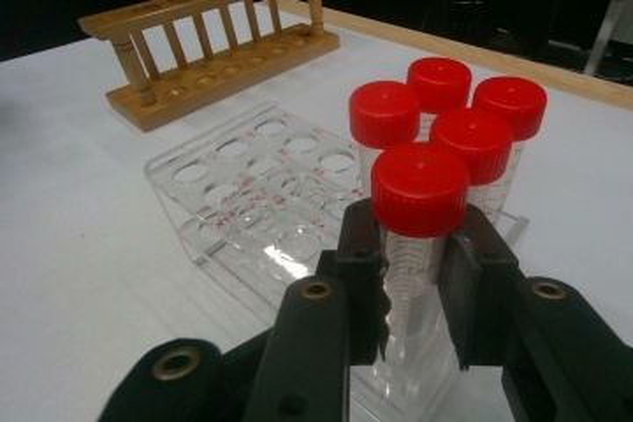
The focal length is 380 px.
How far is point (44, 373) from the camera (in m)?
0.180
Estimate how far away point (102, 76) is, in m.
0.407
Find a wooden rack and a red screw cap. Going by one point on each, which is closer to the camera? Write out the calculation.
Wooden rack: pixel (162, 95), depth ≈ 34.3 cm
Red screw cap: pixel (421, 174), depth ≈ 6.7 cm
Compare the depths: 6.7 < 34.3
Closer: red screw cap
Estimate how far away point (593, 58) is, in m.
1.464
